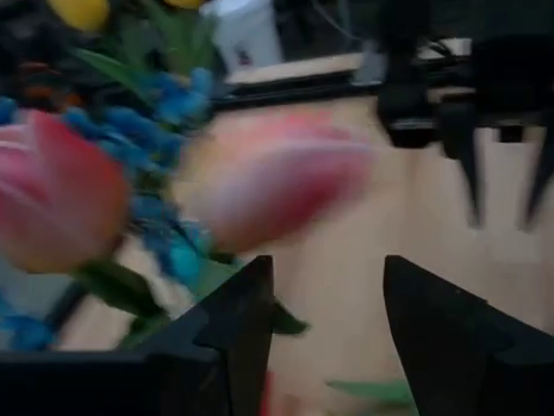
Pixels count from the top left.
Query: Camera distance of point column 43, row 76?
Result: It's about 263.5 cm away.
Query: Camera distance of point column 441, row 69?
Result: It's about 63.0 cm away.
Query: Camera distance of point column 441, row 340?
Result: It's about 7.2 cm away.
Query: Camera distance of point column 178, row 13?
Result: It's about 30.3 cm away.
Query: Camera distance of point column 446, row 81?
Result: It's about 61.8 cm away.
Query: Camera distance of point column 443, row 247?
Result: It's about 40.3 cm away.
